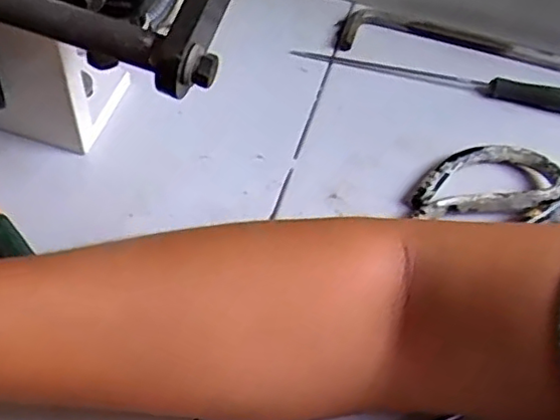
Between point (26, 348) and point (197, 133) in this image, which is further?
point (197, 133)

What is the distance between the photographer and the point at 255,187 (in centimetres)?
41.4

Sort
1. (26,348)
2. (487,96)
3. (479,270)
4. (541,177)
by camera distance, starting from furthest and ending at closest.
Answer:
1. (487,96)
2. (541,177)
3. (479,270)
4. (26,348)

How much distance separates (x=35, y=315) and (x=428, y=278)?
0.535 ft

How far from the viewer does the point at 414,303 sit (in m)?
0.279

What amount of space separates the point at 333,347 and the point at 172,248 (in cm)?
8.3

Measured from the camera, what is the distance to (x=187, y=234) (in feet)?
0.973

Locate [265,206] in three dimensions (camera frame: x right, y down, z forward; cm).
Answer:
(-0.9, -0.2, 41.0)

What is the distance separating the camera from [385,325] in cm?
28.0

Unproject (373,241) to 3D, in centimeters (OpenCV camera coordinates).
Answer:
(4.3, 1.5, 29.8)

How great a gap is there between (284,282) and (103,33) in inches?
5.06

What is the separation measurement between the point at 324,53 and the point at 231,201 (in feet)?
0.496

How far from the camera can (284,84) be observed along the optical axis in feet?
1.547

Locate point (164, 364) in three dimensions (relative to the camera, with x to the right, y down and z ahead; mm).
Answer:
(-47, 62, 259)

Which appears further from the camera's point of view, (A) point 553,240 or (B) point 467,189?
(B) point 467,189

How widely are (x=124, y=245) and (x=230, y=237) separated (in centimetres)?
4.8

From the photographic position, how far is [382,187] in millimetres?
421

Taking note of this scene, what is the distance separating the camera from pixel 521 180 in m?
0.430

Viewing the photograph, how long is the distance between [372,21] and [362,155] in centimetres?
12.9

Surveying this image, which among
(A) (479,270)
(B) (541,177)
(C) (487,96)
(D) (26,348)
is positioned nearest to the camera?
(D) (26,348)

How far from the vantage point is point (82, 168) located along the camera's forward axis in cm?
41.7

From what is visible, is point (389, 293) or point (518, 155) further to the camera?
point (518, 155)

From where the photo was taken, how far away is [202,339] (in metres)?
0.260
